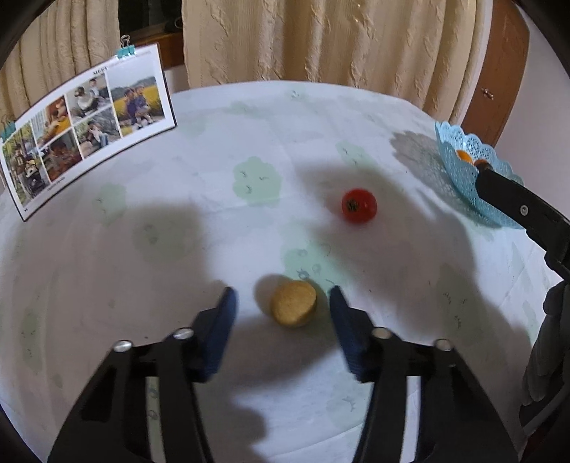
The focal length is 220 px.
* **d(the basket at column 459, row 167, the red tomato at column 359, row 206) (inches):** 6
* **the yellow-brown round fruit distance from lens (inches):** 4
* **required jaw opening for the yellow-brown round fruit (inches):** 1
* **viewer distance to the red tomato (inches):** 6
